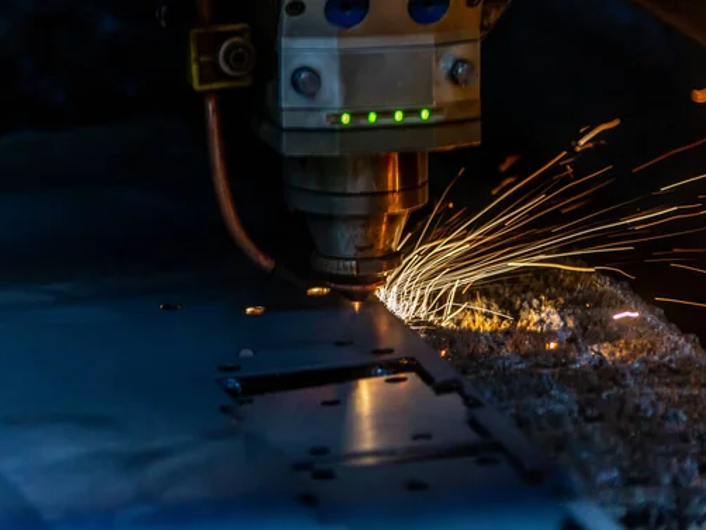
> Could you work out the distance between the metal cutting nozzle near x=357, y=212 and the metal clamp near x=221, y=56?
10.1 centimetres
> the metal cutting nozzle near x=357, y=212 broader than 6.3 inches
Nope
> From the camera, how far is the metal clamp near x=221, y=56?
83.7 centimetres
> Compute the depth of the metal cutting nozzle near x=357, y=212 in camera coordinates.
83.6 centimetres
